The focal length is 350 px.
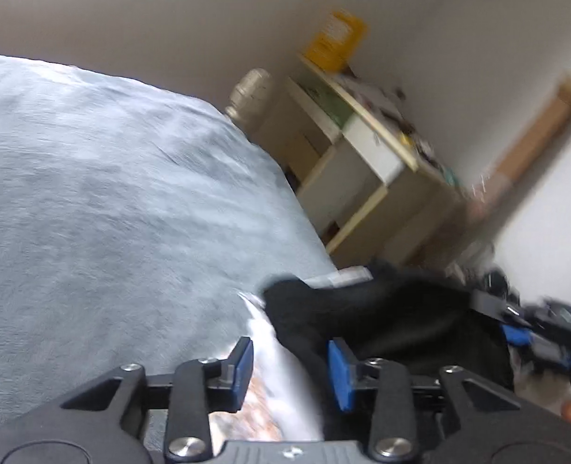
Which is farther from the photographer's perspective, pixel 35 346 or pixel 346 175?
pixel 346 175

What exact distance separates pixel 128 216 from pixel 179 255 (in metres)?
0.08

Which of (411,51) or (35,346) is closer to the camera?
(35,346)

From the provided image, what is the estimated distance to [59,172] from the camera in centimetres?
37.3

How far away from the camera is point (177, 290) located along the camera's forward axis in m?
0.36

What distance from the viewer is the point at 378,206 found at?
118.1cm

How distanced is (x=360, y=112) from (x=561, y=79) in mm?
919

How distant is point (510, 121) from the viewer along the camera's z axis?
1.18 m

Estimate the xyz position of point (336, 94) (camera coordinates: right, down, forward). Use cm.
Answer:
(20.2, -55.0, 131.1)

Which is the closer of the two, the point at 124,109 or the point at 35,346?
the point at 35,346

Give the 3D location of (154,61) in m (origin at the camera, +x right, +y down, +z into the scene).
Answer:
(-0.543, -0.724, 1.269)

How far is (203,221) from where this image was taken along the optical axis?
18.57 inches

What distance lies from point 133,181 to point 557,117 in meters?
1.42

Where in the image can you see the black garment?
(382, 318)

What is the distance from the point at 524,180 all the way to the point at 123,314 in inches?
55.99

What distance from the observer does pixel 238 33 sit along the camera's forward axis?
1.32 metres

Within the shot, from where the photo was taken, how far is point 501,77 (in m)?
1.21

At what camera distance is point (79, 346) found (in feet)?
0.81
